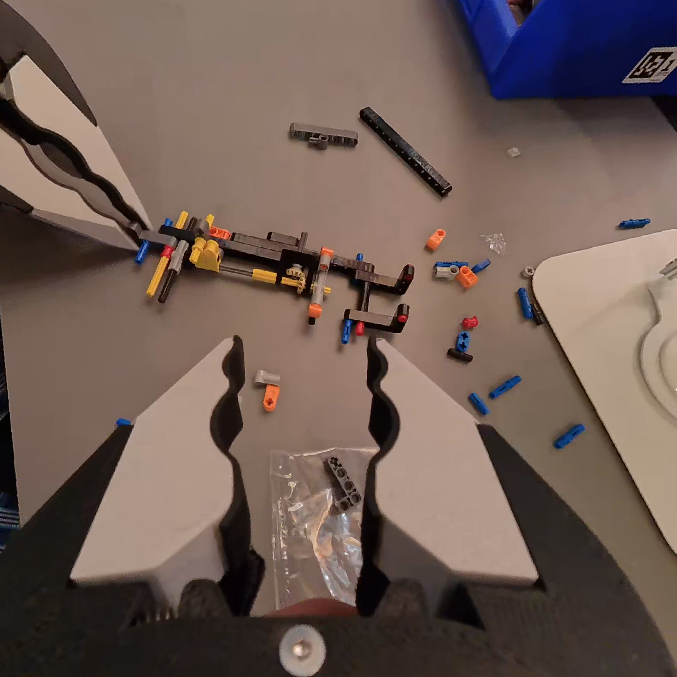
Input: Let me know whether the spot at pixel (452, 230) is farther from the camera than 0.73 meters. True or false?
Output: false
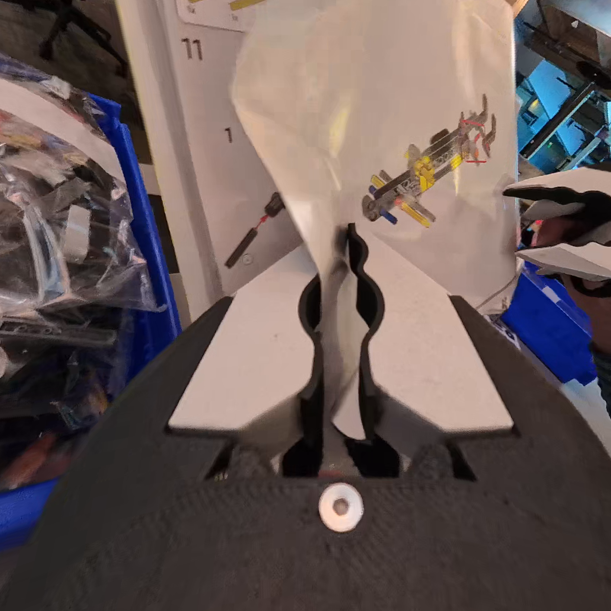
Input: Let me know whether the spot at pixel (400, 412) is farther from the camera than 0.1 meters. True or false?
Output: false
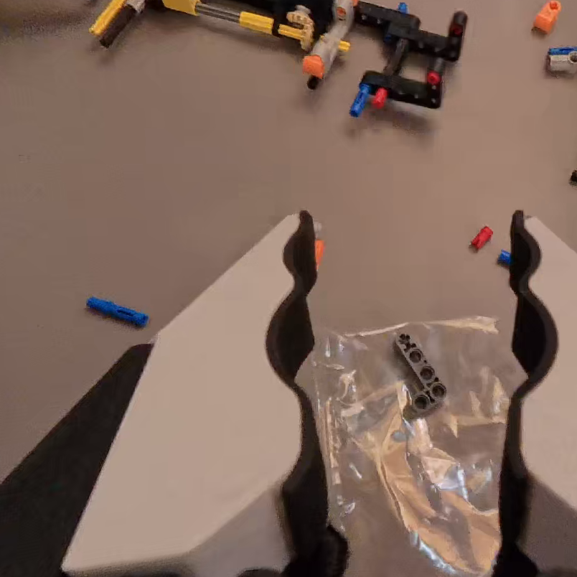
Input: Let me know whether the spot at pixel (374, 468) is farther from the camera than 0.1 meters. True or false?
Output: true
